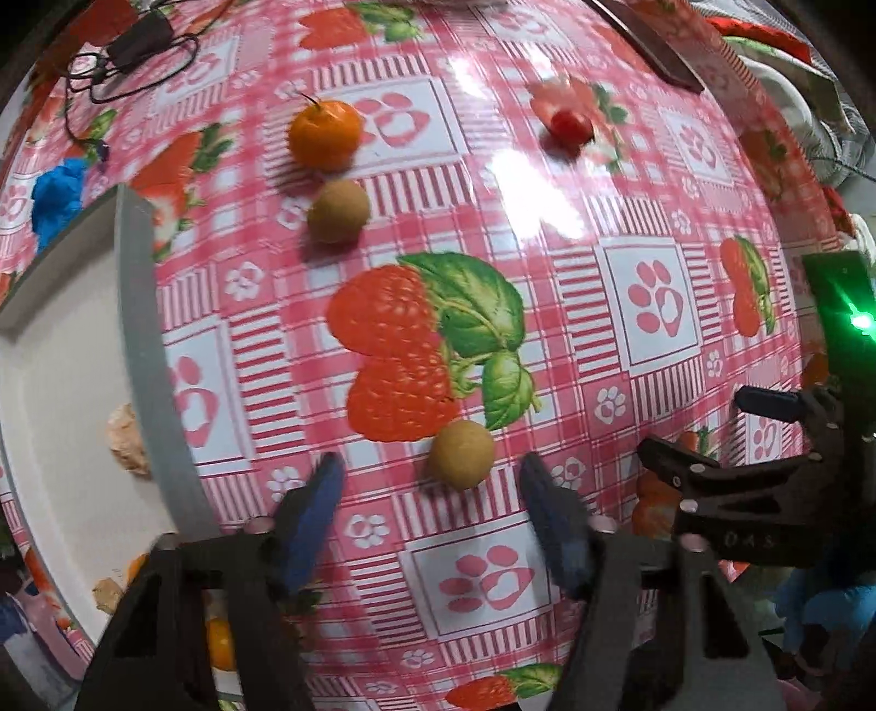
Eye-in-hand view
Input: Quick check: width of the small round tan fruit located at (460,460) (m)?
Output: about 0.024 m
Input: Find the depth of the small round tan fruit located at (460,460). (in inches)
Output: about 4.7 in
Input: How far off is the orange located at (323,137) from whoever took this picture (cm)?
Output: about 11.0 cm
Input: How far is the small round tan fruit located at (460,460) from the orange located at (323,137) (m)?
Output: about 0.142 m
